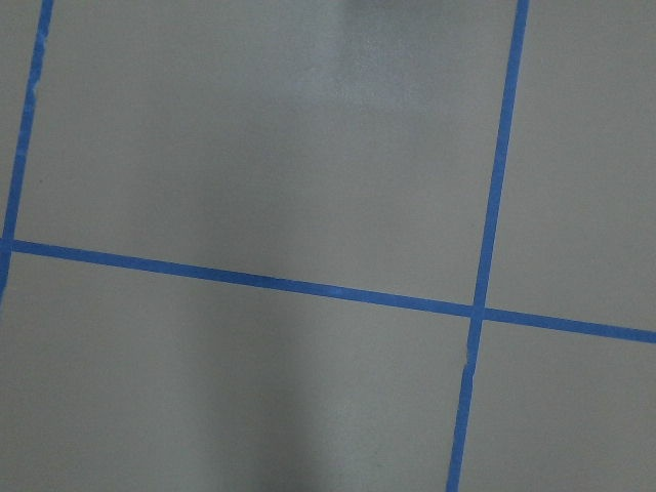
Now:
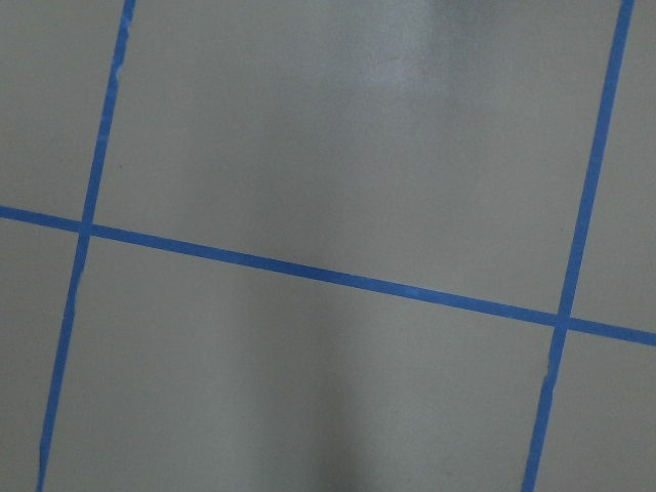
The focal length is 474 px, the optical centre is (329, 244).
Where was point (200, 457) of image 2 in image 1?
[136, 467]
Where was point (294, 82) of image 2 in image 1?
[213, 93]
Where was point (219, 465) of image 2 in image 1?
[156, 474]
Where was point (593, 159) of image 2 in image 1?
[499, 158]
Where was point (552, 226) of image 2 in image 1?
[464, 222]
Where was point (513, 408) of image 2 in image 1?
[436, 397]
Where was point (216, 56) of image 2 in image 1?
[134, 70]
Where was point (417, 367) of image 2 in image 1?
[345, 363]
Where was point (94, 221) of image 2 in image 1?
[16, 237]
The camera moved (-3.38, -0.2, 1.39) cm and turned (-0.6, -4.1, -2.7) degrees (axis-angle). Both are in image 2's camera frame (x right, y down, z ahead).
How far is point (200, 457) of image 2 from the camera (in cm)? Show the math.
In image 1: (136, 467)
Lens distortion: small
With the camera's turn undone = (136, 467) rotated by (0.6, 4.1, 2.7) degrees = (166, 447)
Disparity in x = 166 - 200 = -34 px
Pixels from centre = 166 - 329 = -163 px
Depth = (focal length × move right - pixels from centre × move ahead) / disparity = (474 × (-3.38) - (-163) × 1.39) / (-34) = (-1602.12 - (-226.57)) / (-34) = -1375.55 / (-34) = 40.5 cm
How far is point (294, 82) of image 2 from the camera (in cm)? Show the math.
In image 1: (213, 93)
Lens distortion: small
With the camera's turn undone = (213, 93) rotated by (0.6, 4.1, 2.7) degrees = (255, 85)
Disparity in x = 255 - 294 = -39 px
Pixels from centre = 255 - 329 = -74 px
Depth = (focal length × move right - pixels from centre × move ahead) / disparity = (474 × (-3.38) - (-74) × 1.39) / (-39) = (-1602.12 - (-102.86)) / (-39) = -1499.26 / (-39) = 38.4 cm
